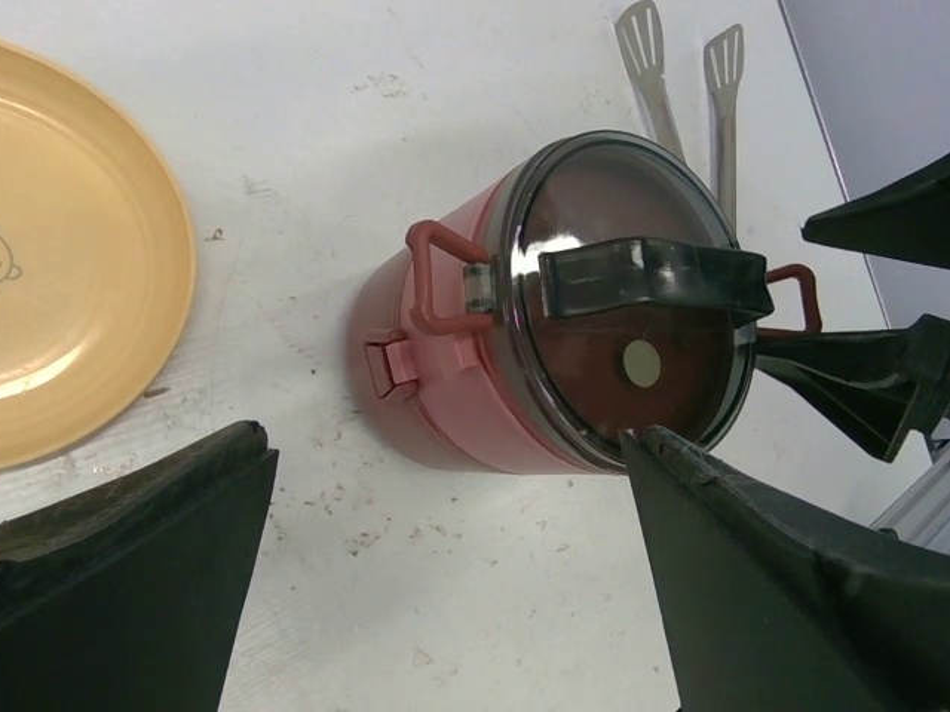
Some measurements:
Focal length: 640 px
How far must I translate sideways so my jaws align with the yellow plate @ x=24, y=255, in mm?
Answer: 213 mm to the left
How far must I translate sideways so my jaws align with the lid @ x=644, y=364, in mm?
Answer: 78 mm to the right
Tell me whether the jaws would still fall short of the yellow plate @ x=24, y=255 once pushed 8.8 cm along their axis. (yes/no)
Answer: yes
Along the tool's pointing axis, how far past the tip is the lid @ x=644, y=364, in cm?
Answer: 9.4 cm
